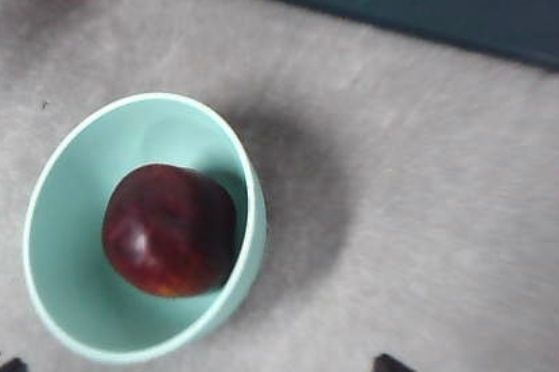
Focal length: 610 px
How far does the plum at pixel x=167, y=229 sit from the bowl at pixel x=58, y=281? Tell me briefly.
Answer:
About 6.9 cm apart.
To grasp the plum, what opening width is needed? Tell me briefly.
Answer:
Probably around 6.2 cm.
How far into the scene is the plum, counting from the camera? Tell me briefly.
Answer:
Looks like 25.2 cm.
